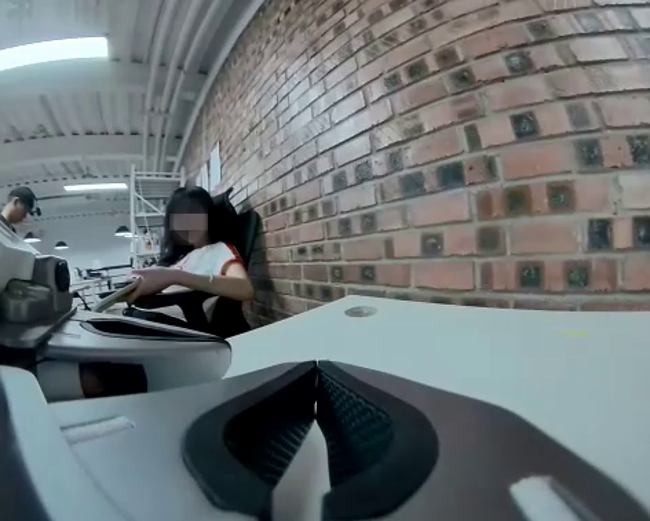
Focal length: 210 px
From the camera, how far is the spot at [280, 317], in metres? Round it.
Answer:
0.76 m.
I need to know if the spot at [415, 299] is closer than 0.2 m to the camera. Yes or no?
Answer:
No.
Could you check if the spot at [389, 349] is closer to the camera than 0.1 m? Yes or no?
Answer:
No.
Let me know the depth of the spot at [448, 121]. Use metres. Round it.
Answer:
0.30 m.
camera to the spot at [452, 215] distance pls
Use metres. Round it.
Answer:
0.33 m.
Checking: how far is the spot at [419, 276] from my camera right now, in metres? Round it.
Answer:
0.38 m.
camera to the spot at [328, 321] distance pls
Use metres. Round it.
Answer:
0.32 m.
